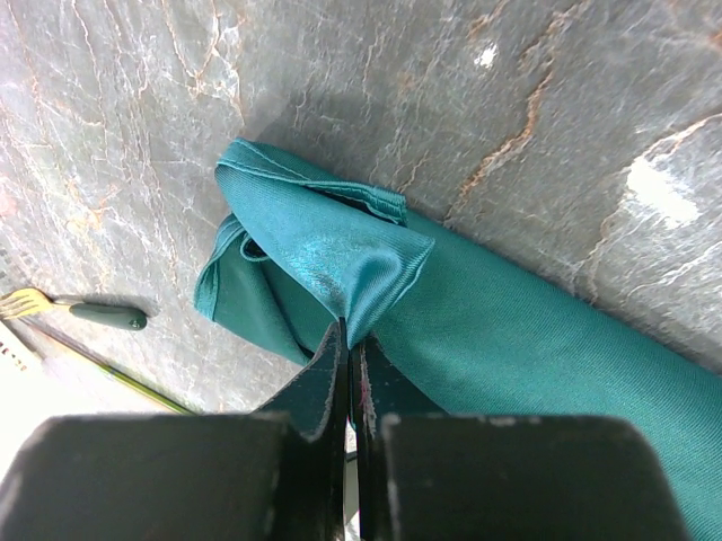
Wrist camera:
Query: What is the distance between point (38, 358) and point (476, 109), measured point to point? Measure in mm. Tell me briefly.
Result: 593 mm or so.
Query: How far is point (18, 73) from where the picture was taken? Measure in mm. Tell me briefly.
Result: Close to 182 mm.
Query: If I'm looking through this camera, how far away is point (718, 410)? Measure in mm. Tell me briefly.
Result: About 123 mm.
Query: Point (546, 239) or point (108, 173), which one's closer? Tell me briefly.
Result: Point (546, 239).
Query: Check: point (38, 358) nearer than 260 mm to camera? Return a boolean.
Result: false
Query: Is point (143, 132) nearer the camera than point (476, 109), or is it the reverse? Tell me briefly.
Result: Looks like point (476, 109).
Query: Between point (18, 73) and point (108, 173), how far is it? Measure in mm. Tell me briefly.
Result: Close to 50 mm.
